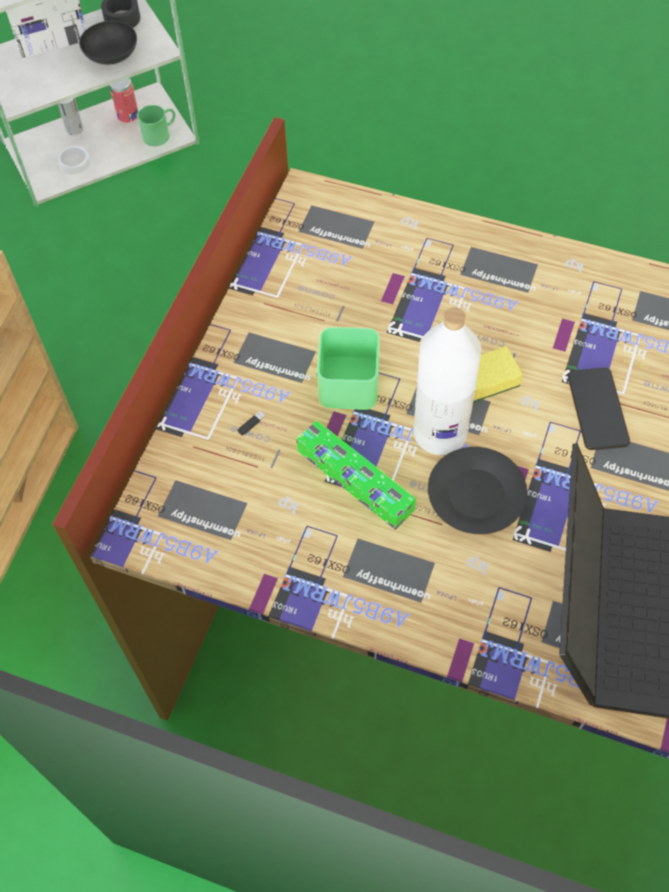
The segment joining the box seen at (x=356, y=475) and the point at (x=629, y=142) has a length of 2.1 meters.
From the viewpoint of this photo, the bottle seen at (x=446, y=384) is 1.6 meters away.
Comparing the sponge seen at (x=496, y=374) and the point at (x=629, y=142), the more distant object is the point at (x=629, y=142).
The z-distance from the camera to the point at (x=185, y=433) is 1.8 meters.
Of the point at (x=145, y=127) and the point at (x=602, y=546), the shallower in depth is the point at (x=602, y=546).
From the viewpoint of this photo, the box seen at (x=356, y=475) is 1.7 meters away.
